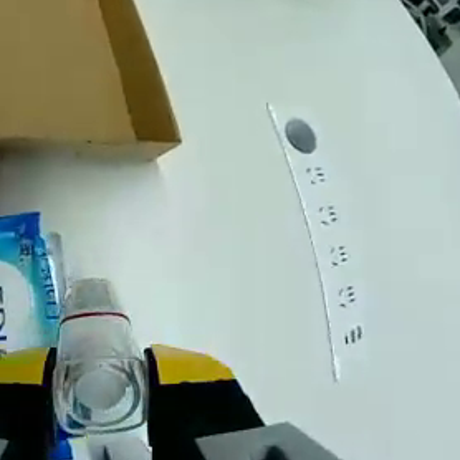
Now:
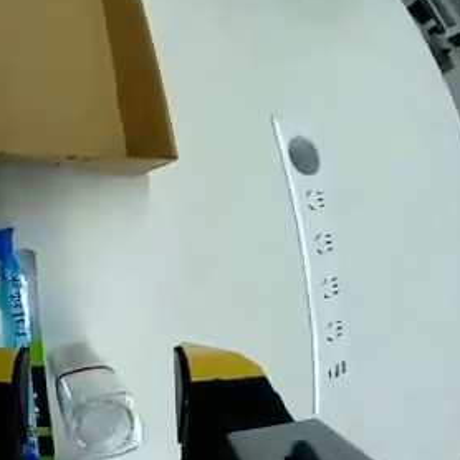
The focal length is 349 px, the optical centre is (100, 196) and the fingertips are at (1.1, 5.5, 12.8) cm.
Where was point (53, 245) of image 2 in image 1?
[77, 227]
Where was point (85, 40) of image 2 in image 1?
[89, 46]
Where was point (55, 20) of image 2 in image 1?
[61, 32]
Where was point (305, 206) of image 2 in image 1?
[306, 181]
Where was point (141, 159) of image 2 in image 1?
[150, 143]
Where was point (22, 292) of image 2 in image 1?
[51, 266]
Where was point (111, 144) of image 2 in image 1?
[122, 130]
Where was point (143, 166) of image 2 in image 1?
[153, 151]
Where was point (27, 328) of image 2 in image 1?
[57, 299]
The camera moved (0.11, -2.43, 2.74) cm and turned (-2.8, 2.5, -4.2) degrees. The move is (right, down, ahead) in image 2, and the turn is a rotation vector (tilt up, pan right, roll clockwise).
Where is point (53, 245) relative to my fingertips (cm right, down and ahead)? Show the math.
Same point in image 1: (77, 227)
Lens distortion: small
Without the rotation = (77, 227) rotated by (2.8, -2.5, 4.2) degrees = (60, 208)
Shift in y = 208 − 245 = -37 px
Pixels from centre = 208 − 196 = 12 px
Depth = (focal length × move down − pixels from centre × move ahead) ÷ shift = (349 × (-2.43) − 12 × 2.74) ÷ (-37) = (-848.07 − 32.88) ÷ (-37) = -880.95 ÷ (-37) = 23.8 cm
Right of the camera = (x − centre x) × depth ÷ focal length = (53 − 100) × 23.8 ÷ 349 = -3.2 cm
Down from the camera = (y − centre y) × depth ÷ focal length = (245 − 196) × 23.8 ÷ 349 = 3.3 cm
From the fingertips = (right, down, depth) − fingertips = (-3.2, 3.3, 23.8) − (1.1, 5.5, 12.8) = (-4.3, -2.2, 11.0) cm
Would the fingertips close on that exact spot? no
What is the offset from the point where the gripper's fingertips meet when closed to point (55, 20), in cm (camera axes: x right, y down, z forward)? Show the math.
Same point in image 1: (61, 32)
Lens distortion: noticeable, but triangulation still works here
Without the rotation = (61, 32) rotated by (2.8, -2.5, 4.2) degrees = (57, 7)
Shift in y = 7 − 20 = -13 px
Pixels from centre = 7 − 196 = -189 px
Depth = (focal length × move down − pixels from centre × move ahead) ÷ shift = (349 × (-2.43) − (-189) × 2.74) ÷ (-13) = (-848.07 − (-517.86)) ÷ (-13) = -330.21 ÷ (-13) = 25.4 cm
Right of the camera ≈ -3.6 cm
Down from the camera ≈ -14.1 cm
From the fingertips = (right, down, depth) − fingertips = (-3.6, -14.1, 25.4) − (1.1, 5.5, 12.8) = (-4.7, -19.6, 12.6) cm
Would the fingertips close on that exact spot? no
